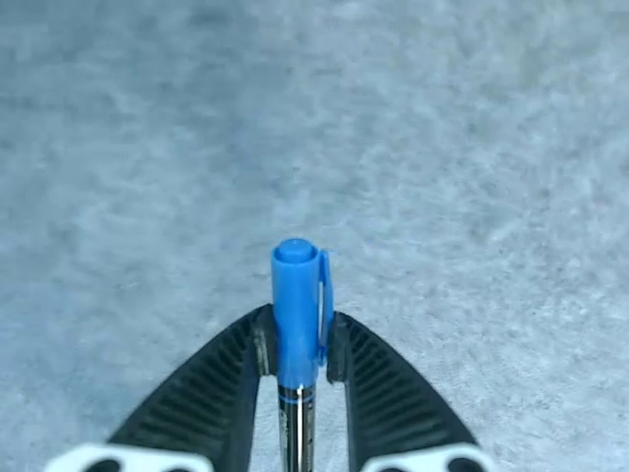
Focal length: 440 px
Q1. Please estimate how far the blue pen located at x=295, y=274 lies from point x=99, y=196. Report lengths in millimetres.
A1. Around 109 millimetres.

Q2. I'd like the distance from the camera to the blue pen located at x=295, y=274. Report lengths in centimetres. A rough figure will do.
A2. About 12 centimetres.

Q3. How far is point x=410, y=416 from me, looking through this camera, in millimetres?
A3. Approximately 87 millimetres.

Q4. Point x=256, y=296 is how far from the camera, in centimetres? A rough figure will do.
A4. 20 centimetres.

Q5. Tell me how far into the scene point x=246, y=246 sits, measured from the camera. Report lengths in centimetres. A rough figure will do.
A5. 19 centimetres from the camera.

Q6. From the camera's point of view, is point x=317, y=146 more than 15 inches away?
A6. no

